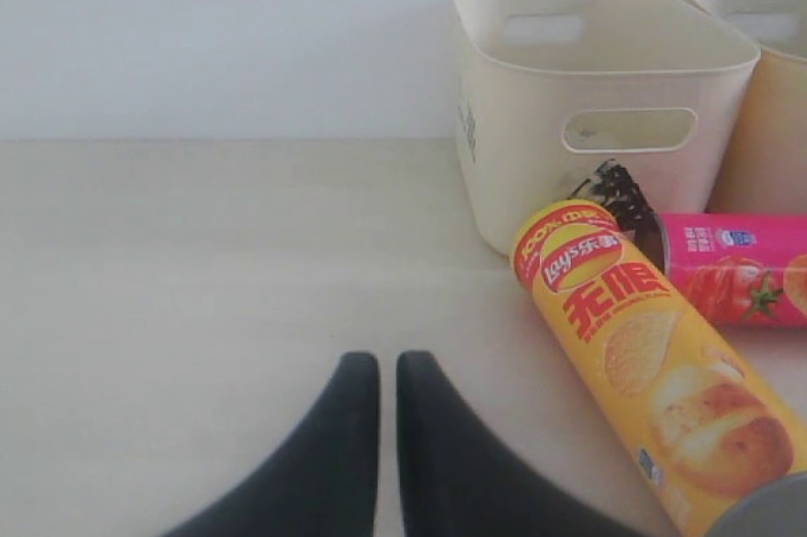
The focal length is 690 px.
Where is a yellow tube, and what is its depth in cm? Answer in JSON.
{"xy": [665, 406], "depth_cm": 30.4}
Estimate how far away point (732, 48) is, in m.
0.466
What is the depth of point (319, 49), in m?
0.650
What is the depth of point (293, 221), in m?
0.563
